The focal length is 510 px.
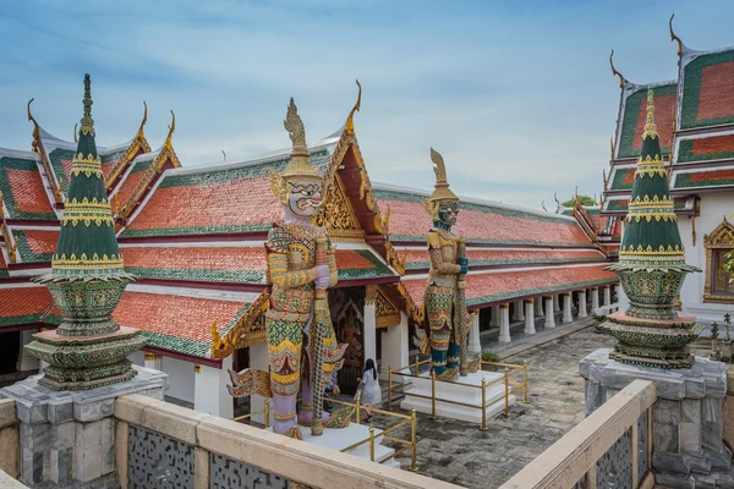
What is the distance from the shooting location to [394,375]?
46.7 ft

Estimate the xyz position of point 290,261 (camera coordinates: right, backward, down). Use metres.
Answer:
(-1.16, -7.73, 0.25)

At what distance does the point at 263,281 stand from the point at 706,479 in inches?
318

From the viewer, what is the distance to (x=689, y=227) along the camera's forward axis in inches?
836

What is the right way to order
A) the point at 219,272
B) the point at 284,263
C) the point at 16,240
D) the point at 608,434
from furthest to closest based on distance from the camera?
the point at 16,240 → the point at 219,272 → the point at 284,263 → the point at 608,434

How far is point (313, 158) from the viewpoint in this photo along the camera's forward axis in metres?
12.5

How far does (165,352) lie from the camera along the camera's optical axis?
10.7 meters

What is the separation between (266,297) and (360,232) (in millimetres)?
4117

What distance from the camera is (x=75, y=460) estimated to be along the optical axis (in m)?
5.31

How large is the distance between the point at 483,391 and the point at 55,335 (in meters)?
8.24

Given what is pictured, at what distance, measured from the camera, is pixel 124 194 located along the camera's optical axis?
18.1m

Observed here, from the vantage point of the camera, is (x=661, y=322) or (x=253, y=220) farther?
(x=253, y=220)

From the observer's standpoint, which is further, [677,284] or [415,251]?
[415,251]

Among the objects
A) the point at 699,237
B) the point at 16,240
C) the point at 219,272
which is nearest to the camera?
the point at 219,272

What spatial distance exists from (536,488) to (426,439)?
7.73 m

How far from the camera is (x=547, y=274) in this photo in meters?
25.2

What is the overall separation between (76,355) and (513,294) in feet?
57.2

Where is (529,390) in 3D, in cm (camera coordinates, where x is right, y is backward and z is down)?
(458, -1433, 413)

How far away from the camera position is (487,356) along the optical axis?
54.6 feet

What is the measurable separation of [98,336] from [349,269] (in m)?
6.94

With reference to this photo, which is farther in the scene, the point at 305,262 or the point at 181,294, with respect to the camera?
the point at 181,294

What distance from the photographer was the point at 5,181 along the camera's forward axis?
679 inches

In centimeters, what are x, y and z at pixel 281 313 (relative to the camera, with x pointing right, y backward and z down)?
(-128, -765, 104)
